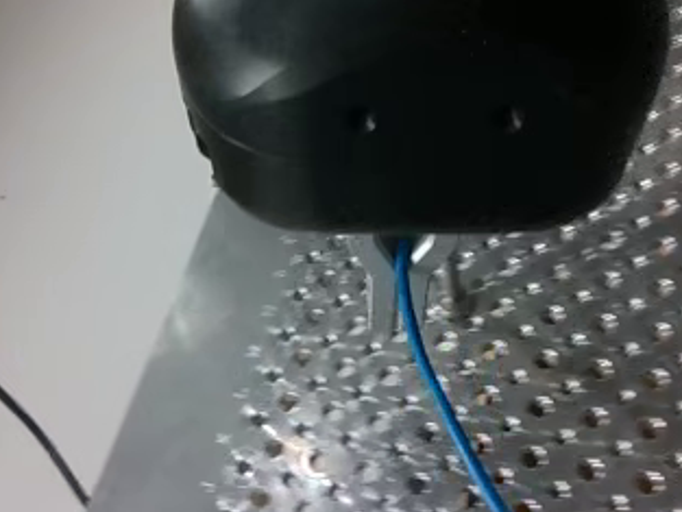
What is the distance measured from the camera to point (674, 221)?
0.28m

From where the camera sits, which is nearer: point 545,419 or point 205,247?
point 545,419

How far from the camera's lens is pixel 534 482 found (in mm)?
244

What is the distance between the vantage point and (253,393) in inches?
11.20

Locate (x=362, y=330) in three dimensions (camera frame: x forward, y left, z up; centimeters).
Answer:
(29.1, -1.0, -3.3)

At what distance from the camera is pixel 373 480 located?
25.6cm

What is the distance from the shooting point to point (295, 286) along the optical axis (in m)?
0.31

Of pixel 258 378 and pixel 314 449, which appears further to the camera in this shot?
pixel 258 378

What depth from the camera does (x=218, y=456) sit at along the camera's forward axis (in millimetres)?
274

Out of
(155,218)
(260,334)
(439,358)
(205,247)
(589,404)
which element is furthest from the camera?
(155,218)

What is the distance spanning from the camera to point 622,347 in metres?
0.26

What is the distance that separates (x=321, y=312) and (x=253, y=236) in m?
0.06

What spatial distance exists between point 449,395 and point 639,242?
104 millimetres

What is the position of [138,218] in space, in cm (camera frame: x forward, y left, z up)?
(41.8, 12.7, 2.3)

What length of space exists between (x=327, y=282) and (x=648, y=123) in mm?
168

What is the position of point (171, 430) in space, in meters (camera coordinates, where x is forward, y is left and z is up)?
(0.284, 0.073, -0.075)

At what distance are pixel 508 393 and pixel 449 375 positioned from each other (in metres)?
0.02

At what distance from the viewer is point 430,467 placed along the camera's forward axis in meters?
0.25

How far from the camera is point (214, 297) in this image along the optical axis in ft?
1.03

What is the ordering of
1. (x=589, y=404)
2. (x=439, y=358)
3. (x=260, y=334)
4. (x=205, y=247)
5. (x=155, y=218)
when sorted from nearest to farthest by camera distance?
(x=589, y=404) → (x=439, y=358) → (x=260, y=334) → (x=205, y=247) → (x=155, y=218)

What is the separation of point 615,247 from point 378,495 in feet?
0.47

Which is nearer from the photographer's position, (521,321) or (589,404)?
(589,404)

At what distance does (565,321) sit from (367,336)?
82 mm
